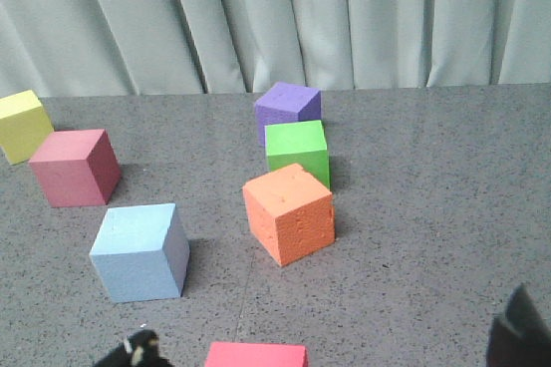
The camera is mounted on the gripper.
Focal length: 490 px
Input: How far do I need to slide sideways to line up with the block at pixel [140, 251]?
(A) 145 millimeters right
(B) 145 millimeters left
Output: B
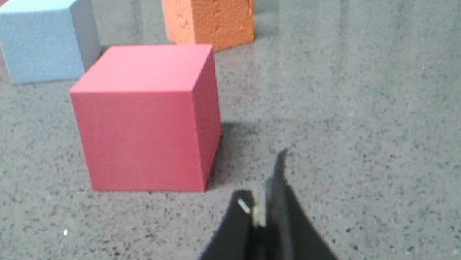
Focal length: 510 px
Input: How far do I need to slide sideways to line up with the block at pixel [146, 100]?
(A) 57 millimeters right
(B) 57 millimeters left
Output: B
